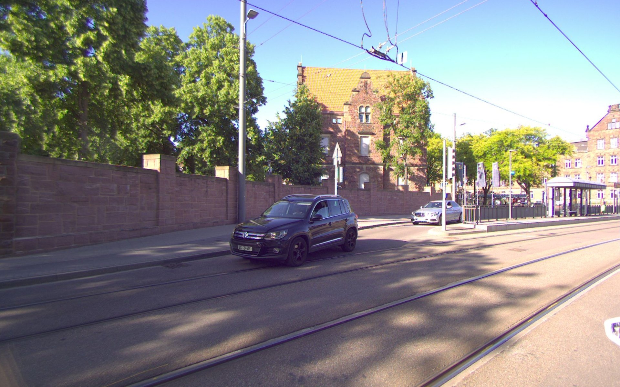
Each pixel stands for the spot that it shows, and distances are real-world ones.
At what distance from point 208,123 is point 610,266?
103ft

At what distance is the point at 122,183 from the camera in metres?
9.95

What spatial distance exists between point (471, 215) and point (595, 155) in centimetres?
8438

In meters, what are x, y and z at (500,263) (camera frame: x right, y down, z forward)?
(4.43, 1.54, 7.51)

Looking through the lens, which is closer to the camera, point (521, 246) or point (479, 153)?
point (521, 246)

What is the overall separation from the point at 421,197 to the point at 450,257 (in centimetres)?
2462

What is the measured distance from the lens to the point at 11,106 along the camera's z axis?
12823mm

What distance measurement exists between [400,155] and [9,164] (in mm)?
34899

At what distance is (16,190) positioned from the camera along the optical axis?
740cm

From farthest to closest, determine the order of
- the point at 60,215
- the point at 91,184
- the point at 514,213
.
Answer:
1. the point at 514,213
2. the point at 91,184
3. the point at 60,215

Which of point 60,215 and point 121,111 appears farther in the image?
point 121,111

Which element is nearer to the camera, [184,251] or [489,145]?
[184,251]

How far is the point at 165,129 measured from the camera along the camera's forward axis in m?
29.8

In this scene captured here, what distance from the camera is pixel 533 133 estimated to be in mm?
48498

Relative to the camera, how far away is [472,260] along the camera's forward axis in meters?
7.81

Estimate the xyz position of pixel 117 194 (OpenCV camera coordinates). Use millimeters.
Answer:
(-6009, -37, 9777)

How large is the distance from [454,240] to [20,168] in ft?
42.4

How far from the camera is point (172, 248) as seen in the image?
332 inches

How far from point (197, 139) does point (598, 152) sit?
297 feet

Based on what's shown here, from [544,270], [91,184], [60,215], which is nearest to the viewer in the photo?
[544,270]

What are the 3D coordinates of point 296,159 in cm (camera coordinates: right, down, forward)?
(-126, -284, 2558)

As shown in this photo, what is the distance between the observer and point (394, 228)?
1543 cm

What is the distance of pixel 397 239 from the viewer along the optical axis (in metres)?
11.7
